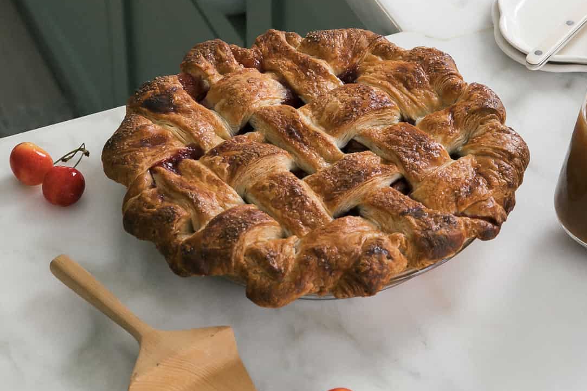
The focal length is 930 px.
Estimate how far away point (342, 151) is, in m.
0.788
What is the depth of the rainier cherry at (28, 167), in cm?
84.9
